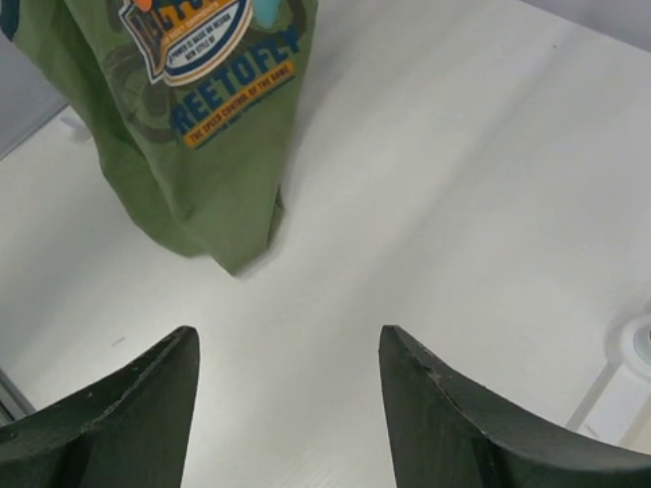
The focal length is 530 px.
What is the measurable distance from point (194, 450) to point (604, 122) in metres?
0.519

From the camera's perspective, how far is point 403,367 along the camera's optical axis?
0.386 ft

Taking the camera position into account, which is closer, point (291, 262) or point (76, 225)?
point (291, 262)

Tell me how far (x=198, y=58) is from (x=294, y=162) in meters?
0.145

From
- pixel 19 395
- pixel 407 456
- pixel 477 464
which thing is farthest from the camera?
pixel 19 395

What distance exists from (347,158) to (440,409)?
50.1 cm

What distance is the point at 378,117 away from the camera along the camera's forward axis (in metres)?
0.598

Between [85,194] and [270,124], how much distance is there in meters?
0.231

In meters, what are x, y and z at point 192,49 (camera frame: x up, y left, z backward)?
(0.184, 0.127, -0.500)

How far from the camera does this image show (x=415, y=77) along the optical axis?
61.9 centimetres

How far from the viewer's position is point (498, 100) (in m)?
0.590

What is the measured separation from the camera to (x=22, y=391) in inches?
19.20

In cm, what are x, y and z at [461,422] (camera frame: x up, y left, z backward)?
(-2.8, -2.1, -8.3)

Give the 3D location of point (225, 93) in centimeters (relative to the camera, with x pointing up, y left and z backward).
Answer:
(15.0, 10.0, -53.0)

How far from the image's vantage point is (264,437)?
1.465 feet

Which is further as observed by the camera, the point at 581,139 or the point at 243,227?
the point at 581,139

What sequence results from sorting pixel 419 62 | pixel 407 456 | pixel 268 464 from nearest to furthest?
pixel 407 456 < pixel 268 464 < pixel 419 62

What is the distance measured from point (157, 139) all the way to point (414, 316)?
282 mm

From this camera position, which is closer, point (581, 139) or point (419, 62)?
point (581, 139)

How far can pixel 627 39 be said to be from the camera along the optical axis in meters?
0.614

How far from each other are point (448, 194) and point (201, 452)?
0.339 m

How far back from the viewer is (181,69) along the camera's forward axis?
50.0 cm

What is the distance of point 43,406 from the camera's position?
1.573 feet
